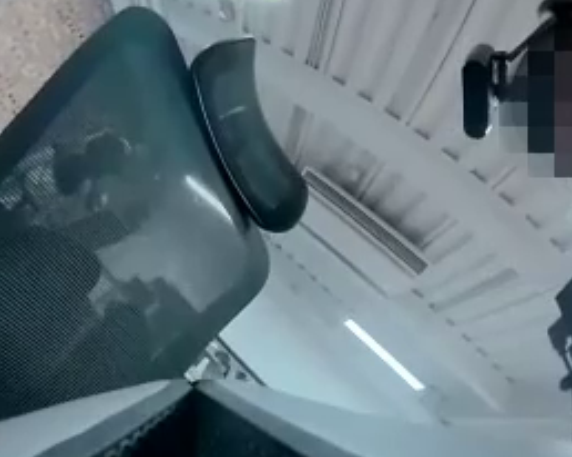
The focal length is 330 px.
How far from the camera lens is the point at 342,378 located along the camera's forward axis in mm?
4160

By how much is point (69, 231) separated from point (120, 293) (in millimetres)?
105

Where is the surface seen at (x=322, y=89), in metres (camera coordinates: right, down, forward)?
(0.319, -1.072, 2.560)

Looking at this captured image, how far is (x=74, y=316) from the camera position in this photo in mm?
303

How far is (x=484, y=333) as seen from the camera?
319.4cm

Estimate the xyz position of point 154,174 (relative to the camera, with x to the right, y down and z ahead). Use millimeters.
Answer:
(-155, -65, 373)

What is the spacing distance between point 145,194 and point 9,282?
0.597ft

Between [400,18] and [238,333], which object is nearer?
[400,18]

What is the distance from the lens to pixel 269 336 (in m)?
4.19

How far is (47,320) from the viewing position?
27.5cm

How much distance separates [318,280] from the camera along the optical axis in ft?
14.02

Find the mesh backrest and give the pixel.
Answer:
(52, 245)

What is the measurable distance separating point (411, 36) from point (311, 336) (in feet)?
11.36

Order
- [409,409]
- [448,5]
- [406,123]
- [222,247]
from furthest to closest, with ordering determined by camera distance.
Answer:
[409,409] > [406,123] > [448,5] > [222,247]

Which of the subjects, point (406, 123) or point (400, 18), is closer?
point (400, 18)

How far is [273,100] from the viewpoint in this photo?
301.4cm

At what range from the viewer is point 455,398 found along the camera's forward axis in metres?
3.73

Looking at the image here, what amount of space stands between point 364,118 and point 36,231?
2536mm
